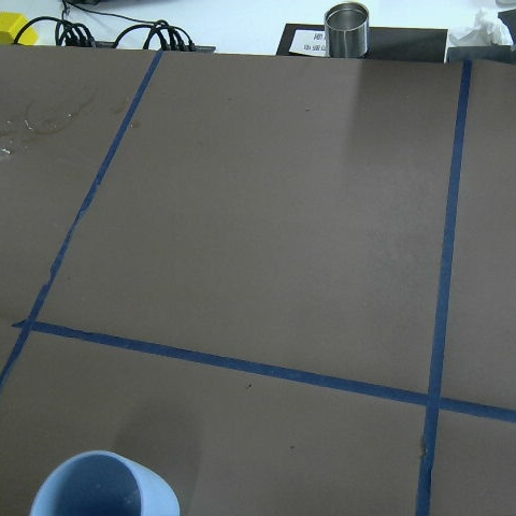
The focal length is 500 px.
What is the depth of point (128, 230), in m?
0.54
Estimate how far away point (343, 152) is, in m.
0.55
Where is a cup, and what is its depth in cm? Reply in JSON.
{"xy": [98, 483], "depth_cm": 38.6}
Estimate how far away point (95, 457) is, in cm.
33.5
